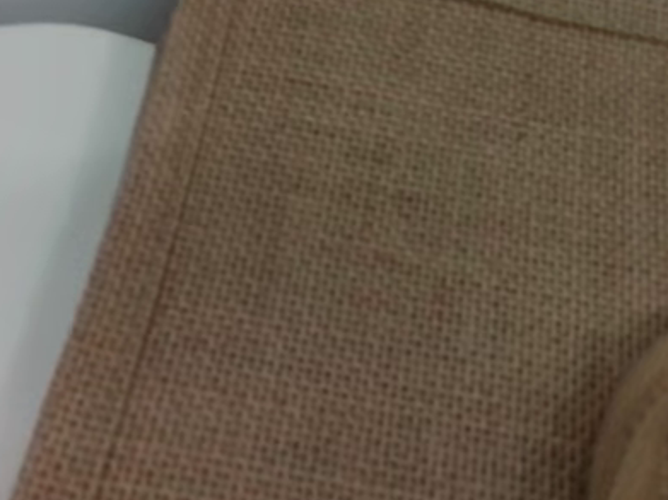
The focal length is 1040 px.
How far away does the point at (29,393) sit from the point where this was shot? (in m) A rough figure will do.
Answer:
approximately 0.22 m
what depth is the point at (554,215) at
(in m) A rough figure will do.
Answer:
approximately 0.23 m
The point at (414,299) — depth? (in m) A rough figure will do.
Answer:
approximately 0.22 m
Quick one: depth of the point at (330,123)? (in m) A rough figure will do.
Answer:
approximately 0.24 m
